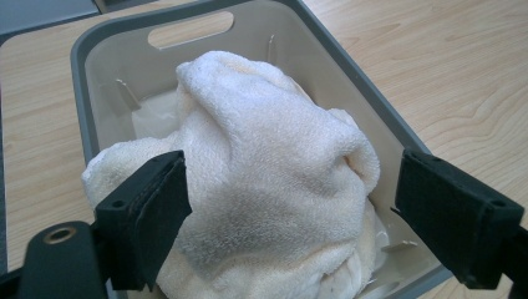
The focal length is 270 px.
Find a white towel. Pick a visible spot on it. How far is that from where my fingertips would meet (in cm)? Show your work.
Where the fingertips would meet: at (288, 165), depth ≈ 11.2 cm
White towel: at (280, 158), depth ≈ 12.9 cm
Forward = object depth − fingertip depth = 12.9 − 11.2 = 1.7 cm
Right of the fingertips ≈ -0.2 cm
Down from the fingertips ≈ -0.2 cm
Straight-line distance = √(forward² + right² + down²) = √(1.7² + (-0.2)² + (-0.2)²) = 1.7 cm
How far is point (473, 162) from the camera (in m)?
0.265
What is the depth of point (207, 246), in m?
0.128
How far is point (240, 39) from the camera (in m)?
0.281
